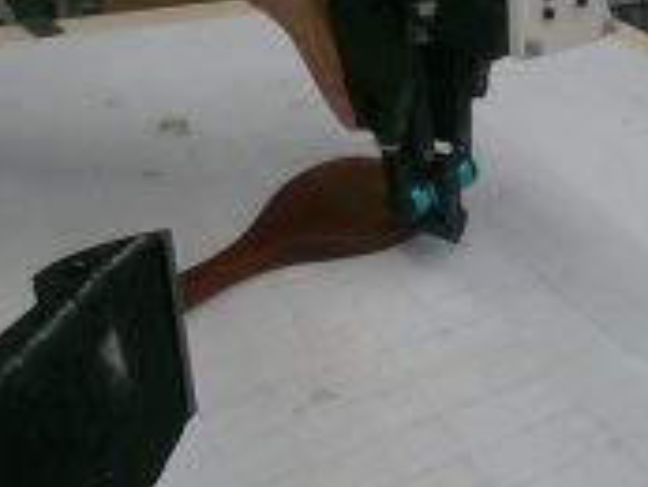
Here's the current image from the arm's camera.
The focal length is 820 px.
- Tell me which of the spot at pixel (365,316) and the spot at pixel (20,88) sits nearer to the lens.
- Looks like the spot at pixel (365,316).
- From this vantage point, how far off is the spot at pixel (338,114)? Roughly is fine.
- Close to 32 cm.
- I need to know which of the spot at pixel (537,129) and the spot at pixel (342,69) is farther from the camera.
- Looks like the spot at pixel (537,129).
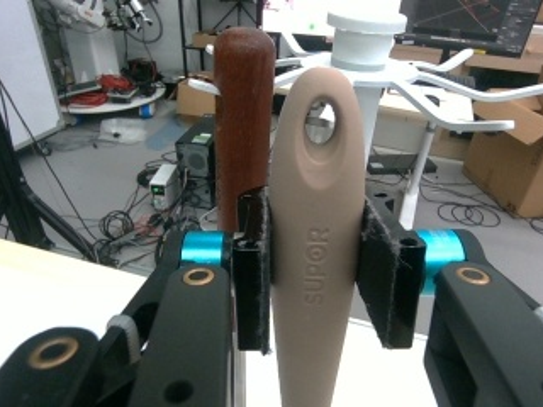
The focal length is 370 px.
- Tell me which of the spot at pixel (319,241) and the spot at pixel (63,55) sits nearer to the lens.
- Looks like the spot at pixel (319,241).
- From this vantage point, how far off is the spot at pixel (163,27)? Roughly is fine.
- Close to 306 cm.
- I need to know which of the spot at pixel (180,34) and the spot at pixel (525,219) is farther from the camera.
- Looks like the spot at pixel (180,34).
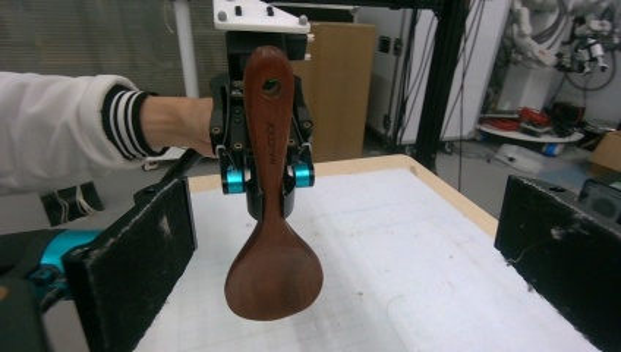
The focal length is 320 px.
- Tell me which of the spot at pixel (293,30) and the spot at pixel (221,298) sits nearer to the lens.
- Looks like the spot at pixel (293,30).
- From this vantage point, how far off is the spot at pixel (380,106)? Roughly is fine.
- Close to 228 cm.
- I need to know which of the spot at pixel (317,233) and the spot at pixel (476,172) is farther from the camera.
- Looks like the spot at pixel (476,172).
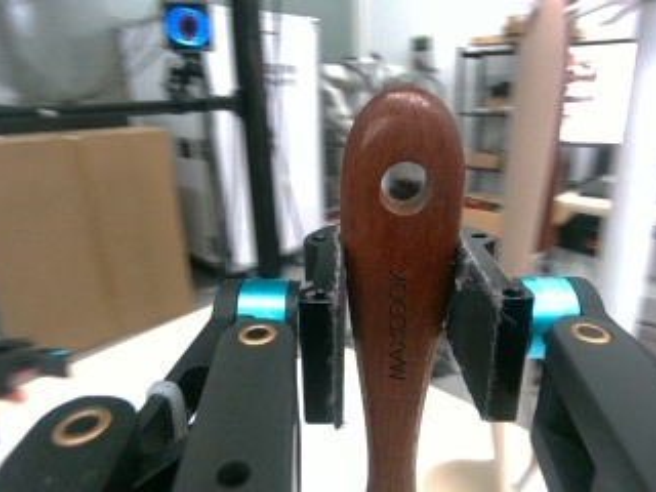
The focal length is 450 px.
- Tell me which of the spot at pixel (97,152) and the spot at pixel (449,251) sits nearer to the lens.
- Looks like the spot at pixel (449,251).
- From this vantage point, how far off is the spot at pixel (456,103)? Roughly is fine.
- Close to 327 cm.
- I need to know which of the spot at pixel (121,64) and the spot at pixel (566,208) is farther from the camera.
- Looks like the spot at pixel (121,64).
